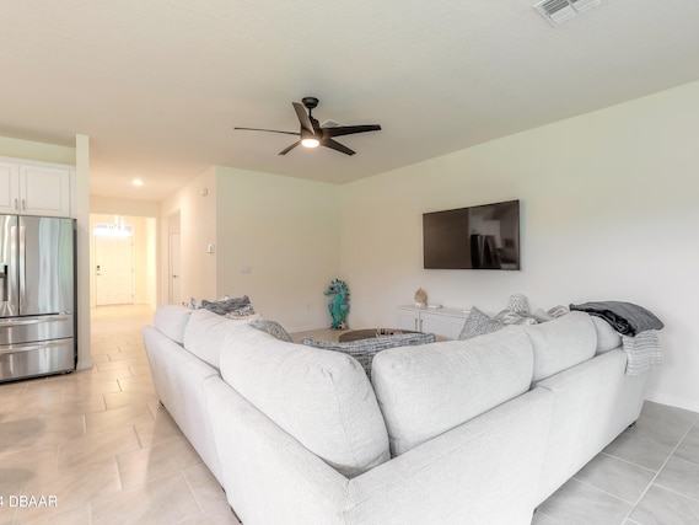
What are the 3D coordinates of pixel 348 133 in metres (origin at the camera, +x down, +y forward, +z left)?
(-1.13, 3.10, 0.01)

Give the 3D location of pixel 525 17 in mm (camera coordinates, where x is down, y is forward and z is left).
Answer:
(-1412, 2043, -1015)

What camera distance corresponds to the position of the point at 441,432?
1153 mm

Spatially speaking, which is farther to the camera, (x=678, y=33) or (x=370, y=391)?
(x=678, y=33)

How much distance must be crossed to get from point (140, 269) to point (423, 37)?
965 centimetres

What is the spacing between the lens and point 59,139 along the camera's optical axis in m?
4.02

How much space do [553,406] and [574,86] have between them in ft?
8.43

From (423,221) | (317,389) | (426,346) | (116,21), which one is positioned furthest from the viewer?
(423,221)

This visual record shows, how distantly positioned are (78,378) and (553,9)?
491cm

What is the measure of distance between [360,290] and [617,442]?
13.1 feet

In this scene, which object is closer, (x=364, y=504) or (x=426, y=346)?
(x=364, y=504)

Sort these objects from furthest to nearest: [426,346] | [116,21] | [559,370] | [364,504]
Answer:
[116,21] → [559,370] → [426,346] → [364,504]

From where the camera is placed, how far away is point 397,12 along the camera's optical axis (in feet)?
6.58

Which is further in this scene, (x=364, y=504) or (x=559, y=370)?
(x=559, y=370)

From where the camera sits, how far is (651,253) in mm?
2959

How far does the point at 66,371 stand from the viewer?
3.75 meters

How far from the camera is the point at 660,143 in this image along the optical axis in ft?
9.55

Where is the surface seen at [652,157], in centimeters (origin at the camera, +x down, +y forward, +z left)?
(-87, 295, -254)

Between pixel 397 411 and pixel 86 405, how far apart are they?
2.99 metres

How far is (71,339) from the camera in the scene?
3734mm

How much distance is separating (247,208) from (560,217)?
4086 millimetres

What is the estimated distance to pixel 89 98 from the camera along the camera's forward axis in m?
3.00

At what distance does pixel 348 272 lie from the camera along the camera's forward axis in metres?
6.18
